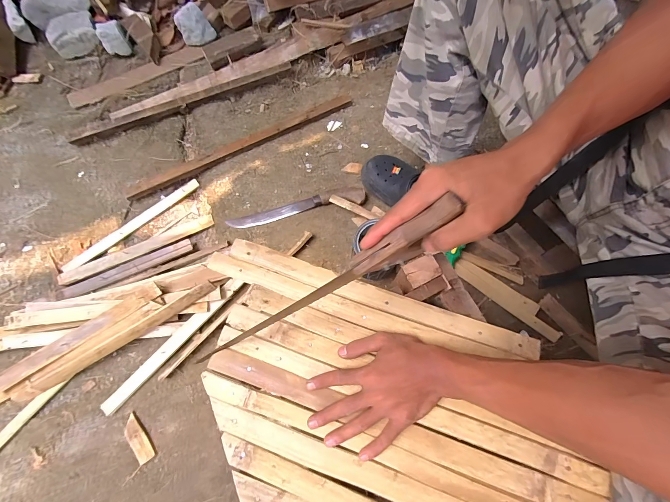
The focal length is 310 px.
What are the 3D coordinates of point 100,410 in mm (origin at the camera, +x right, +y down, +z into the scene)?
(-496, 339, 650)

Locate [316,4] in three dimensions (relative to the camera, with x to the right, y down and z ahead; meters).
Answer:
(-0.057, -0.774, 0.973)

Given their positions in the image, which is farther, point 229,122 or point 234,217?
point 229,122

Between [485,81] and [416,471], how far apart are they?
0.54 meters

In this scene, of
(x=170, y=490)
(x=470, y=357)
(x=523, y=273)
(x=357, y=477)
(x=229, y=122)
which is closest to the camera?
(x=470, y=357)

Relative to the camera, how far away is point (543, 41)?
41.1 cm

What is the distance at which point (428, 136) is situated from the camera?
0.60 meters

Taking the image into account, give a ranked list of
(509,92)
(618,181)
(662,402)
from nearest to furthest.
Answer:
1. (662,402)
2. (618,181)
3. (509,92)

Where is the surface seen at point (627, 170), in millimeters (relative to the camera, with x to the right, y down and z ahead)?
(378, -104, 390)

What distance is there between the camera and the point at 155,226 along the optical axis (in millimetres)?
810

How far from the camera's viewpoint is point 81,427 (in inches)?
25.36

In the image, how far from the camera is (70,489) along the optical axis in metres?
0.61

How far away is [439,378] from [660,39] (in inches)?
14.52

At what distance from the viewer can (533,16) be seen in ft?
1.32

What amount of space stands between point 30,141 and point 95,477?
0.88m

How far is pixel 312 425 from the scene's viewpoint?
0.37 m

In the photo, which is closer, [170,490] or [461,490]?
[461,490]

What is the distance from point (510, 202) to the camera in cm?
24.1

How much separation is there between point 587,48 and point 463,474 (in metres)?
0.56

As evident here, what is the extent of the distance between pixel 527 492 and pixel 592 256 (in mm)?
329

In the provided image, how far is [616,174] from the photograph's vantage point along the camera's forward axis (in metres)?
0.40

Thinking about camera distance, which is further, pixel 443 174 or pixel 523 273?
pixel 523 273

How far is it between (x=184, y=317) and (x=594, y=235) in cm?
79.3
